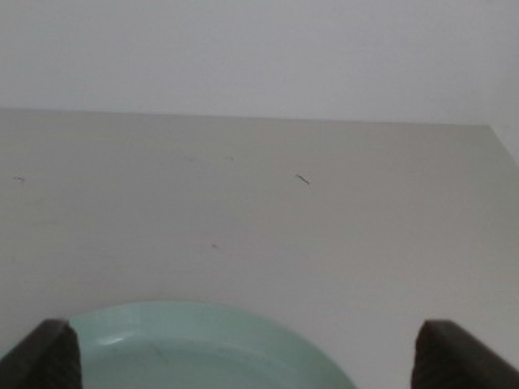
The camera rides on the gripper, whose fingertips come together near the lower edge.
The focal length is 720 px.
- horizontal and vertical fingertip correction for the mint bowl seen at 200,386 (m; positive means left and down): [0.01, 0.14]
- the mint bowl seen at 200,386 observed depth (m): 0.34
